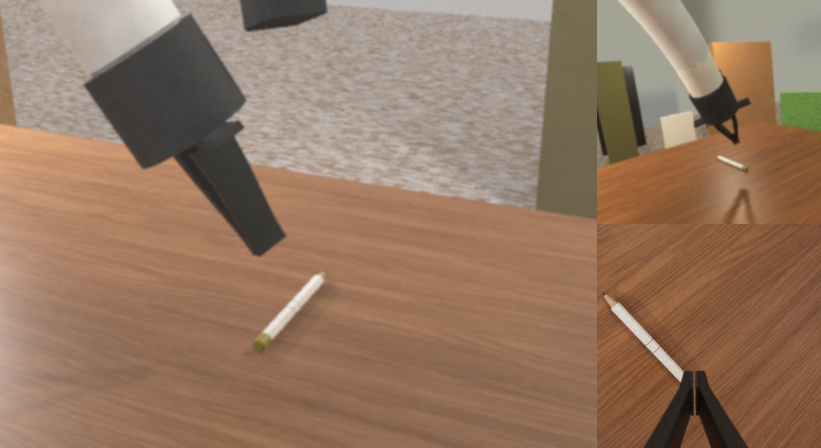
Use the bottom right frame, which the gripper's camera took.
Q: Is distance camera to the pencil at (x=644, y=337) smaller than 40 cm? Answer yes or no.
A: Yes.
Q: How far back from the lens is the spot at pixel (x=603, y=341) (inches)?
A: 7.0 in.
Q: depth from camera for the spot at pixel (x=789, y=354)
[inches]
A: 10.1 in.
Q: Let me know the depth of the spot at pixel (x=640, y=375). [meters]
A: 0.191 m.
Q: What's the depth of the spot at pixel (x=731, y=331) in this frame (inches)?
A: 8.9 in.
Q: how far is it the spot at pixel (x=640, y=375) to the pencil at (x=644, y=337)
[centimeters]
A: 3.7 cm.
